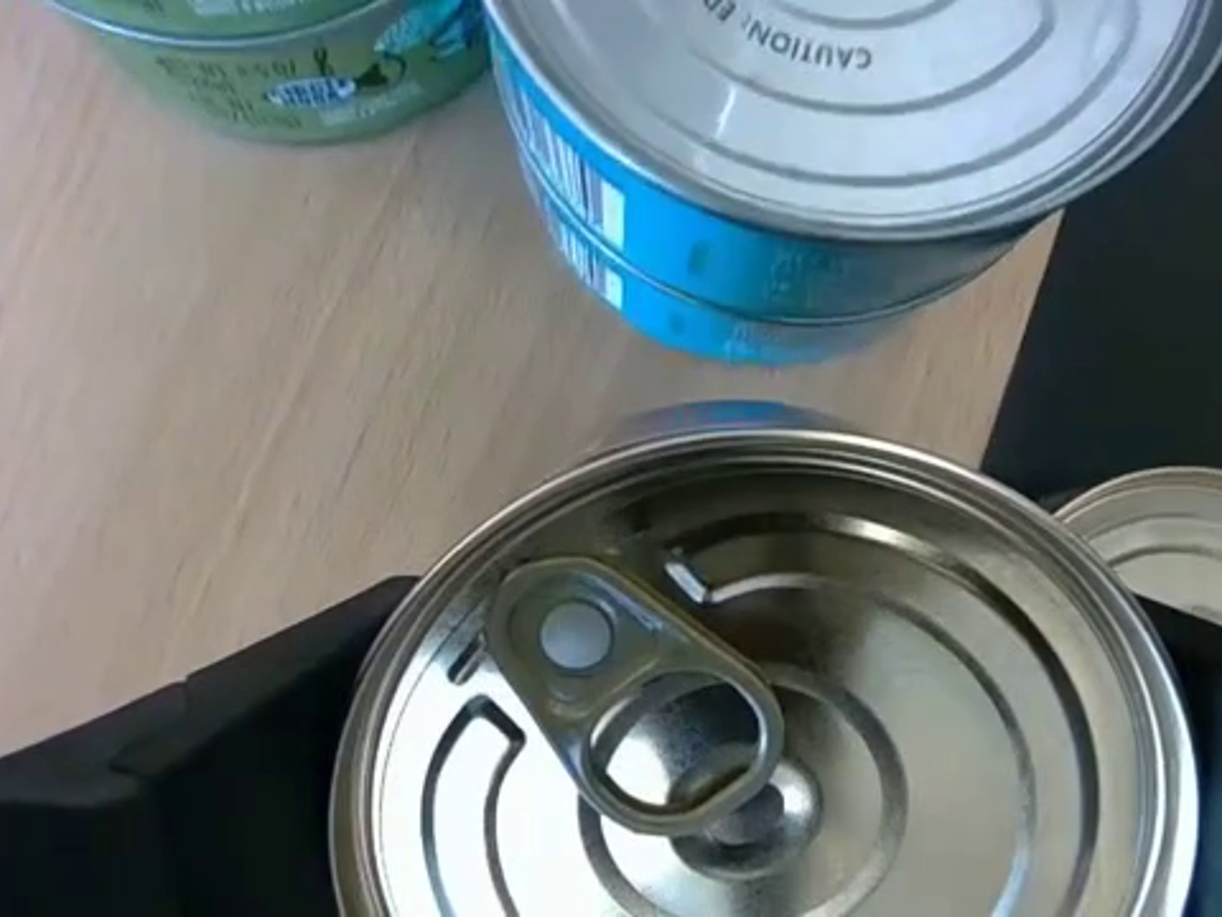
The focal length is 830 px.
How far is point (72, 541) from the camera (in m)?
0.132
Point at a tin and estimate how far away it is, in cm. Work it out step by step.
Position in the image: (767, 686)
Edges: (367, 661), (1164, 661)
Size in pixels = 1164 - 367 = 797 px
Physical size: about 7.5 cm
Depth = focal length * physical size / size in pixels = 830 * 7.5 / 797 = 7.8 cm
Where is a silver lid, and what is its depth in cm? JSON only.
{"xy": [1213, 543], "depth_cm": 14.9}
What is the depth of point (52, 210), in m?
0.135
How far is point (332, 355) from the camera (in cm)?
13.7
